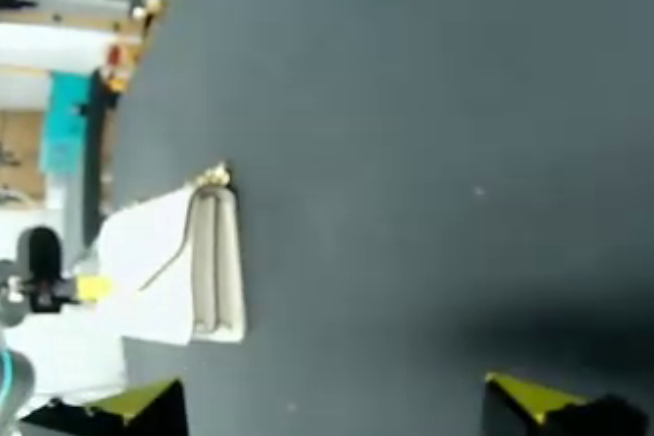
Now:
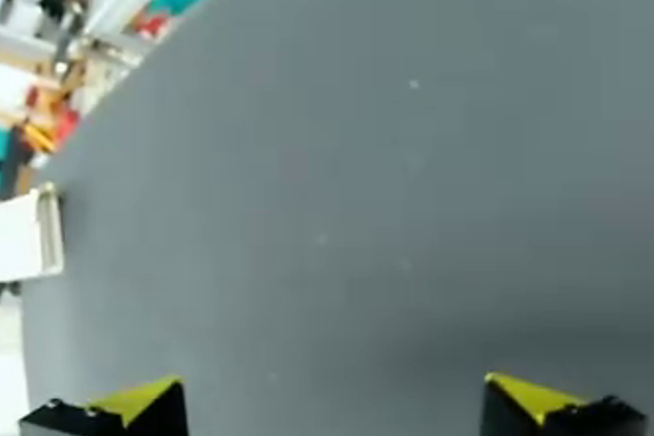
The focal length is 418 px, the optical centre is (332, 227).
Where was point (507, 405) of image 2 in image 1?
on the gripper
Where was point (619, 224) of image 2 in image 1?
out of view
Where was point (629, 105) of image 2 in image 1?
out of view
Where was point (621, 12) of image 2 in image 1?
out of view
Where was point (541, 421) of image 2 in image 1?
on the gripper
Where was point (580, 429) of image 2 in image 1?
on the gripper
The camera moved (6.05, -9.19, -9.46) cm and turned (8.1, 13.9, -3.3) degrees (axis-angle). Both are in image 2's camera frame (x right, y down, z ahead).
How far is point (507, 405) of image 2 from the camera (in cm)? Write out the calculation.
Same point in image 1: it moves with the camera, so can't triangulate
Depth ≈ 9.4 cm
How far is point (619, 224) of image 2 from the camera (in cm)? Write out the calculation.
Same point in image 1: out of view, so can't triangulate
Depth ≈ 17.6 cm
